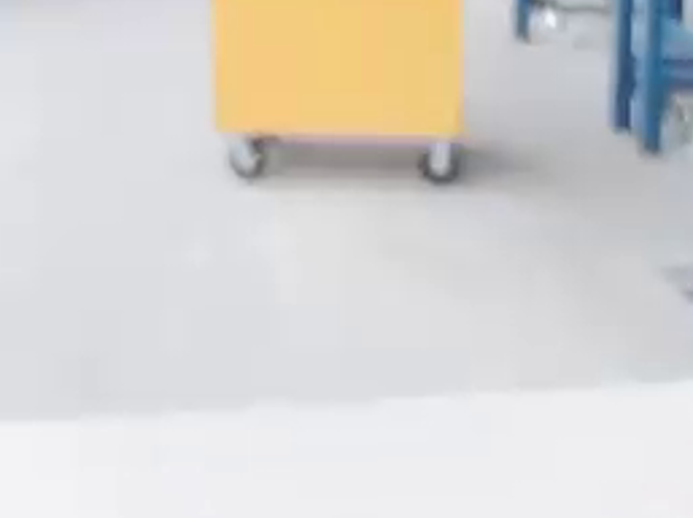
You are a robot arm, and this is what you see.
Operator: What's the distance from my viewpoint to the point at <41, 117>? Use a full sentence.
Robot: From the viewpoint of this photo, the point at <41, 117> is 4.66 m away.
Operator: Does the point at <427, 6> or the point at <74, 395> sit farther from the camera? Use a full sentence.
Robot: For the point at <427, 6> versus the point at <74, 395>, the deeper object is the point at <427, 6>.
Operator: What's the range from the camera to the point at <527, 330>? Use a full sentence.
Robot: The z-distance from the camera to the point at <527, 330> is 3.15 m.
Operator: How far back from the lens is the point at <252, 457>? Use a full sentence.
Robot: The point at <252, 457> lies at roughly 1.11 m from the camera.
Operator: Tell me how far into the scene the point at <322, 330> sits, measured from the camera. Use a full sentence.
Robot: The camera depth at the point at <322, 330> is 3.14 m.
